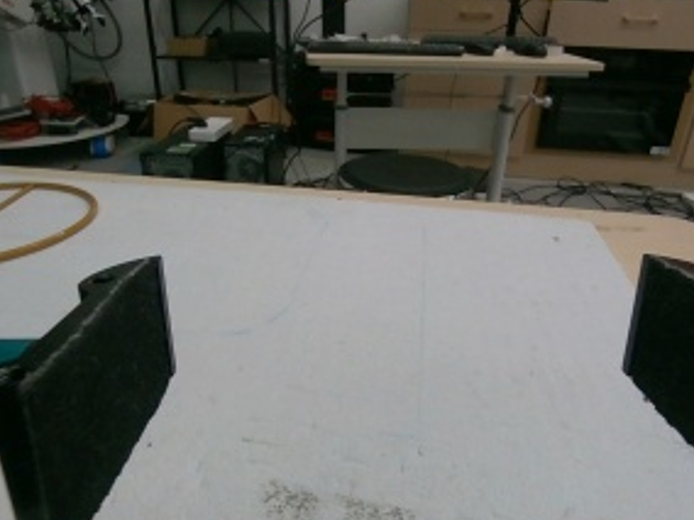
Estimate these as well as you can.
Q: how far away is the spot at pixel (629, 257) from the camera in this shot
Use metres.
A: I'd say 0.375 m.
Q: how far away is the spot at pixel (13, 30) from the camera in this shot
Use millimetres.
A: About 2465 mm.
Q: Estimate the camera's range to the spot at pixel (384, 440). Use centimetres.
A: Depth: 21.0 cm.
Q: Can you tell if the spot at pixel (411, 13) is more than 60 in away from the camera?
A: yes
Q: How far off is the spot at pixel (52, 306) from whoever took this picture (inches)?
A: The spot at pixel (52, 306) sits about 11.3 in away.
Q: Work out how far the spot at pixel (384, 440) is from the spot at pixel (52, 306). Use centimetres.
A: Best guess: 19.8 cm.
